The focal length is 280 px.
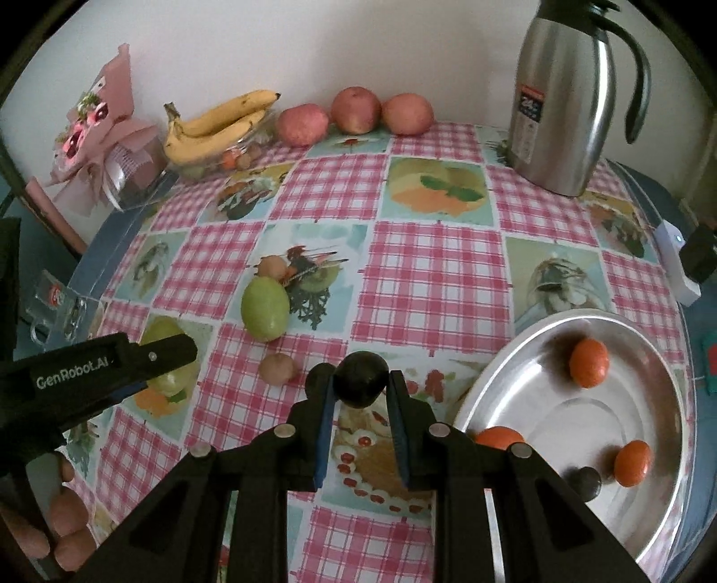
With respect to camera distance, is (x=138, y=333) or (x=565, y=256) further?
(x=138, y=333)

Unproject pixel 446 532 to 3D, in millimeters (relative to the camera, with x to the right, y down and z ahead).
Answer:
(19, 48, 42)

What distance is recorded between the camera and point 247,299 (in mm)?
195

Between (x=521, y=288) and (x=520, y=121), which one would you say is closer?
(x=521, y=288)

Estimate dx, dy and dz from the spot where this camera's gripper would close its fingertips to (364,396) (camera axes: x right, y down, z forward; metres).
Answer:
(0.002, 0.001, -0.017)

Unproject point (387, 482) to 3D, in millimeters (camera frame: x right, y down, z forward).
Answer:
(20, 113, 153)

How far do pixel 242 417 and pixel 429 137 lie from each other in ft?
1.34

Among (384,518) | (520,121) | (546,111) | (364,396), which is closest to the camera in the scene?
(364,396)

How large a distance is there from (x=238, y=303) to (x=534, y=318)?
0.26 metres

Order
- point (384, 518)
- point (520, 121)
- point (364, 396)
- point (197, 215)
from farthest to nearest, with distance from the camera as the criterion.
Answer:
1. point (197, 215)
2. point (520, 121)
3. point (384, 518)
4. point (364, 396)

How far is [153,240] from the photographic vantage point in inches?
12.85

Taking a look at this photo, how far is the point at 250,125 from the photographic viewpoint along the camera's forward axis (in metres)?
0.33

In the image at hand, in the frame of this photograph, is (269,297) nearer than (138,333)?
Yes

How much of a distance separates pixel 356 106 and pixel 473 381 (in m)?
0.37

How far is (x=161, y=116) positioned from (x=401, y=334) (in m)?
0.64

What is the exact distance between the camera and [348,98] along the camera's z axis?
0.31 metres

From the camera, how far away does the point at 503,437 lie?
0.13 metres

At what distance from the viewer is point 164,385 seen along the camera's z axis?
0.446 feet

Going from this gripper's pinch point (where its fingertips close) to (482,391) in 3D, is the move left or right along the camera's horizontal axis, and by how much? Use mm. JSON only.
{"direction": "right", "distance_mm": 71}

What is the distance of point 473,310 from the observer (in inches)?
7.85

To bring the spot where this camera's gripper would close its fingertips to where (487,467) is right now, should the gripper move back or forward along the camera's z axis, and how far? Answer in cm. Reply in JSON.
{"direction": "back", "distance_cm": 6.4}

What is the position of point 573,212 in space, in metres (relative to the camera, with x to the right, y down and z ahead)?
(0.249, -0.110, 0.229)

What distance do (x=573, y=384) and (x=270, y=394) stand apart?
233mm

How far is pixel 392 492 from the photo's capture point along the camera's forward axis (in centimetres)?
14.9

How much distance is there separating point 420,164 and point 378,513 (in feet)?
1.13

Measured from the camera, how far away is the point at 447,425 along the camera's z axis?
0.08 m

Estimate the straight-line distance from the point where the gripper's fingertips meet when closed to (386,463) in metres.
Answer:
0.07
